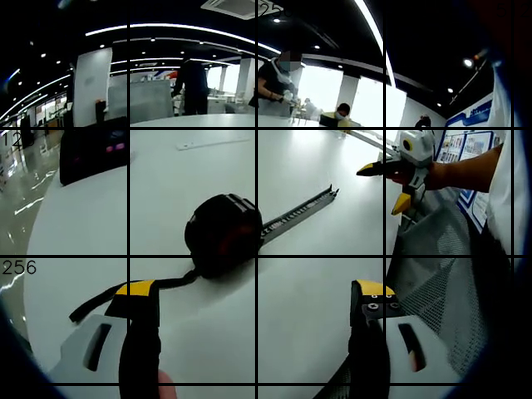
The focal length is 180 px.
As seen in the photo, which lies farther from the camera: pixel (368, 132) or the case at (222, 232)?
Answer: Pixel (368, 132)
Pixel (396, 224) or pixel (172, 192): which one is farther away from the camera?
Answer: Pixel (396, 224)
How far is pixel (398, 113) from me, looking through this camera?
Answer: 336.8 cm
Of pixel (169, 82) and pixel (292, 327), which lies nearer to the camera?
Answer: Pixel (292, 327)
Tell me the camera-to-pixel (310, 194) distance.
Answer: 38.7 cm
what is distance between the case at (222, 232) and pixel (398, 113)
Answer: 567.8 cm
